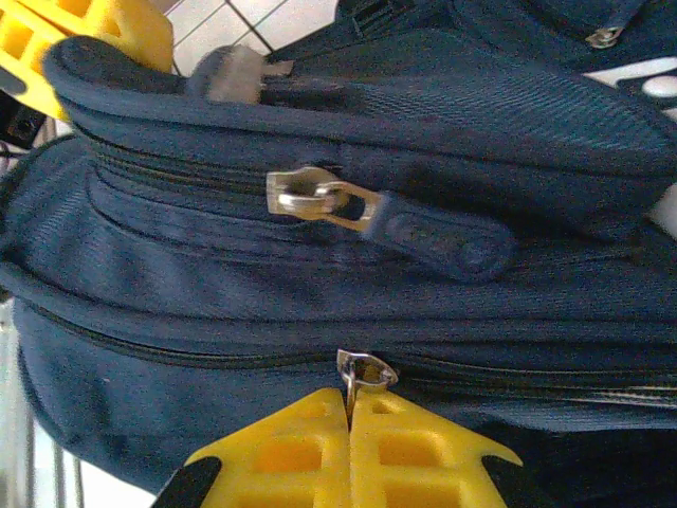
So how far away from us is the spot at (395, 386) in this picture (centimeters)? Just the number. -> 9.4
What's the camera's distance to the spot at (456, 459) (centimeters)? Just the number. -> 6.2
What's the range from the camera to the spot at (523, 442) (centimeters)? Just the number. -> 10.3
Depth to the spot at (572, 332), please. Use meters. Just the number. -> 0.087
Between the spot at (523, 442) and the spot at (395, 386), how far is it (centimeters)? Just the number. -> 3.8
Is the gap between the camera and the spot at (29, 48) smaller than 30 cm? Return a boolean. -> True
